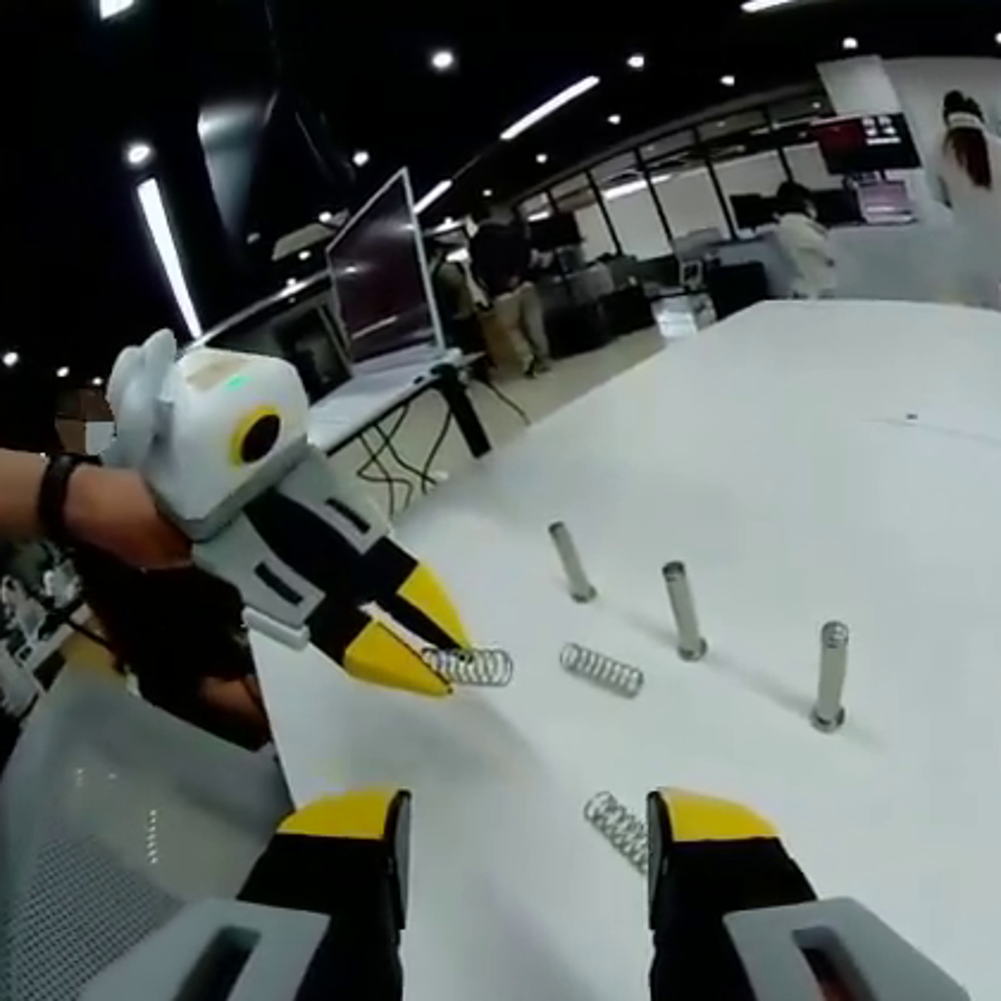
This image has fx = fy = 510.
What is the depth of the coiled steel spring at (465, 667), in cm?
22.7
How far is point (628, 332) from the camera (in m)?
4.58
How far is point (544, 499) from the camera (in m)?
0.48
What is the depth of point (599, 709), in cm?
25.6
